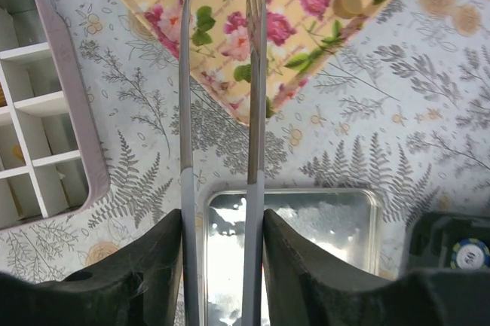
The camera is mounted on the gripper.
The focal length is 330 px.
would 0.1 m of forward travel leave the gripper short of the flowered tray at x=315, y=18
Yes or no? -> Yes.
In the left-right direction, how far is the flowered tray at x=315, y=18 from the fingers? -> Right 0.089 m.
